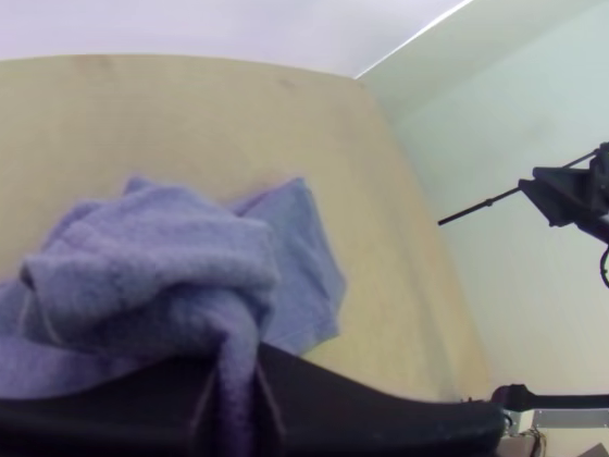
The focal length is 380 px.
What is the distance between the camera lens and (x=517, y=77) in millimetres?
1523

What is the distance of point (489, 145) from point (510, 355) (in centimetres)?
103.2

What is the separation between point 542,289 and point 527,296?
8.0 cm

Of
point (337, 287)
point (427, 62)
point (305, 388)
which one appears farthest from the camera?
point (427, 62)

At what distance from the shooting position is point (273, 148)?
1.494 feet

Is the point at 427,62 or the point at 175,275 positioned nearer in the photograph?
the point at 175,275

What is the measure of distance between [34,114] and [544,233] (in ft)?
5.962

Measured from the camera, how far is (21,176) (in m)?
0.223

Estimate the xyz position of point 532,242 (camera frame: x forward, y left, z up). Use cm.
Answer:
(151.3, -106.9, -4.4)

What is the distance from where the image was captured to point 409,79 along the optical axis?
134.1 cm

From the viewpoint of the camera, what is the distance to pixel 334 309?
0.395 metres

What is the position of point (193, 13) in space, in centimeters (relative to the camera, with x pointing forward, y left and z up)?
(49.7, 15.7, 33.9)

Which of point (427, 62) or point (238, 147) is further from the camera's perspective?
point (427, 62)

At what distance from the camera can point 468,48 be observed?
127.8 centimetres

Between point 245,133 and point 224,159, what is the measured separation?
0.058m

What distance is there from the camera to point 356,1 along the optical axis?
2.215ft

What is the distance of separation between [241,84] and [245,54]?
27.2cm

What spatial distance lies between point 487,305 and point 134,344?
189.4 centimetres

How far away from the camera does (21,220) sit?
0.702ft

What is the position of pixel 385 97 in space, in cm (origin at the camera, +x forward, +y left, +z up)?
(142.2, -33.9, 52.1)

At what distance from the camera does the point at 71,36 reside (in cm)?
38.9

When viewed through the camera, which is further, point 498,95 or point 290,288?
point 498,95

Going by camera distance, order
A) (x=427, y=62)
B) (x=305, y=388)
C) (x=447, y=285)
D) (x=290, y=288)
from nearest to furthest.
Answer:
(x=305, y=388) → (x=290, y=288) → (x=447, y=285) → (x=427, y=62)
